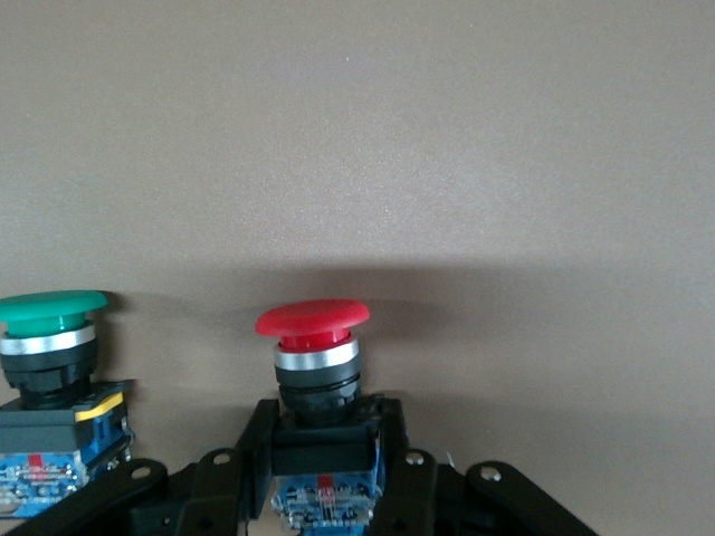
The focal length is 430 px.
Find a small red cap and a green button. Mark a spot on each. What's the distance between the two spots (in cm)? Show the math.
Small red cap: at (308, 326), depth ≈ 14.2 cm
Green button: at (43, 313), depth ≈ 14.6 cm
Gap across the image ≈ 9.1 cm
Depth gap = 14.6 − 14.2 = 0.4 cm
Straight-line distance = √(gap across the image² + depth gap²) = √(9.1² + 0.4²) = 9.1 cm
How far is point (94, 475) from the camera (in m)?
0.154
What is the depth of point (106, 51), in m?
0.169
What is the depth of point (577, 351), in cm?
16.1
